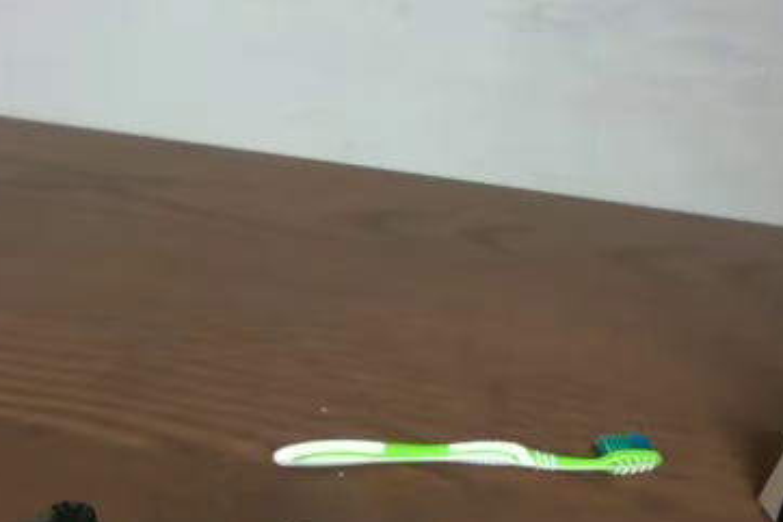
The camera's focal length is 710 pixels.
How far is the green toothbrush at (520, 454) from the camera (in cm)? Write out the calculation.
Actual size ≈ 18.8 cm
Opposite edges: (275, 454), (658, 454)
Size in pixels = 658 - 275 = 383 px
Depth = focal length × actual size / size in pixels = 710 × 18.8 / 383 = 34.9 cm
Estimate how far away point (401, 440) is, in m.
0.342
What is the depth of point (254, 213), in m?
0.518
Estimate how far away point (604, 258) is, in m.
0.529
